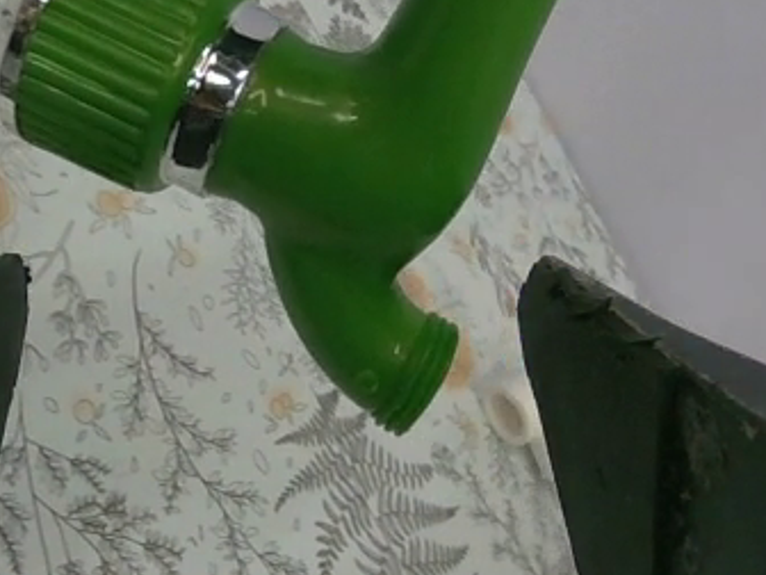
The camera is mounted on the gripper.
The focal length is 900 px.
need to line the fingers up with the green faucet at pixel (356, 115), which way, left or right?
Right.
